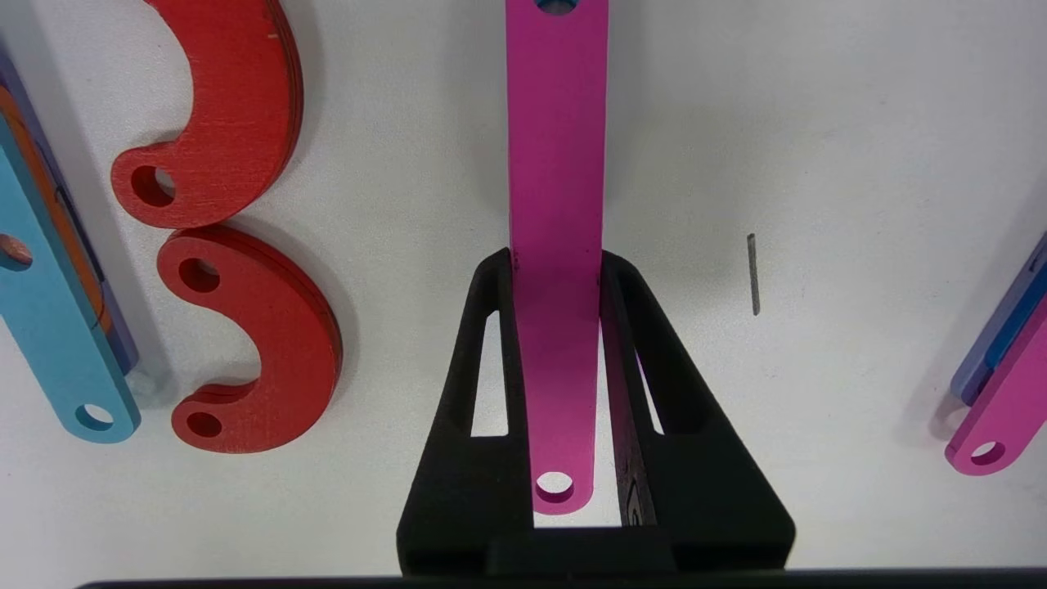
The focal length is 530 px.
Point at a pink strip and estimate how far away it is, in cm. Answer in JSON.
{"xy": [556, 164], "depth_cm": 10.7}
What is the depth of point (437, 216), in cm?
13.2
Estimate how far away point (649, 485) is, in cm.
7.1
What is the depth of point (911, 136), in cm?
12.4
